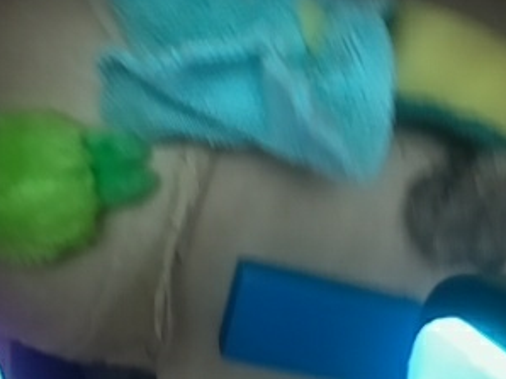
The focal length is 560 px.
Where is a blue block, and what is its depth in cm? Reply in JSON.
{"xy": [320, 328], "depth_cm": 17.9}
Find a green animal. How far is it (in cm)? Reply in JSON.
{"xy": [22, 184], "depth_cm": 15.9}
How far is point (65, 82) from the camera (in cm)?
18.9
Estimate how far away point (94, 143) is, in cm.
17.4
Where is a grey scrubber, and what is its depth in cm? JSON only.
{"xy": [467, 209], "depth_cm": 16.7}
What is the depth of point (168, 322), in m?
0.184
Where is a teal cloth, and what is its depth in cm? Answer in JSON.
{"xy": [233, 60], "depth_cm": 13.3}
